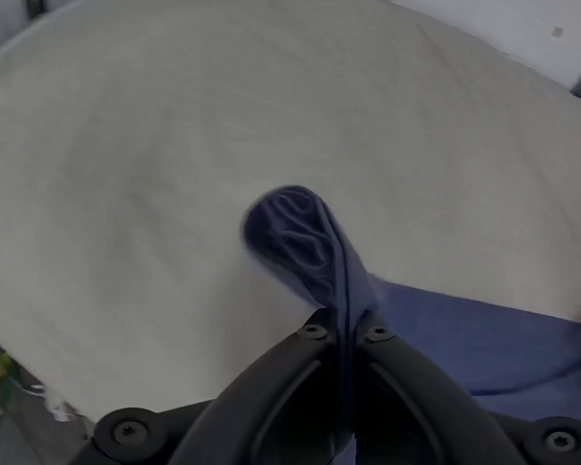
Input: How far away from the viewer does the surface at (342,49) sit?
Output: About 491 millimetres.
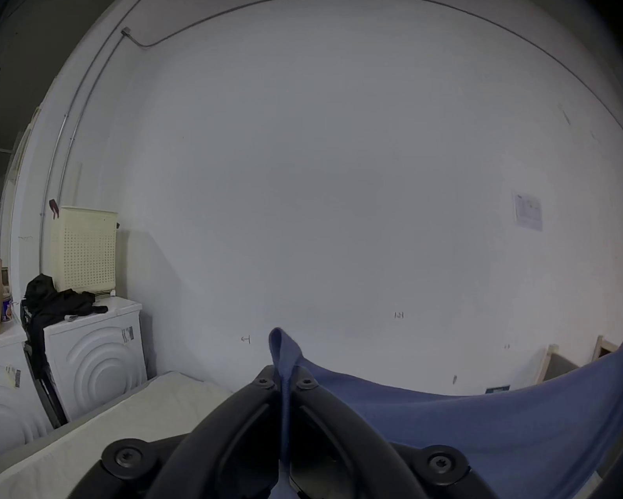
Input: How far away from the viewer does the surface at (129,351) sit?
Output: About 785 millimetres.
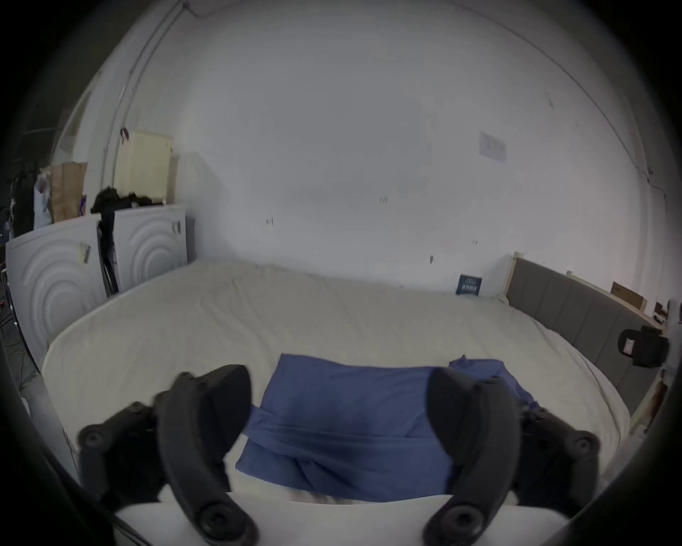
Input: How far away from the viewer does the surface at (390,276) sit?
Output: About 1166 millimetres.
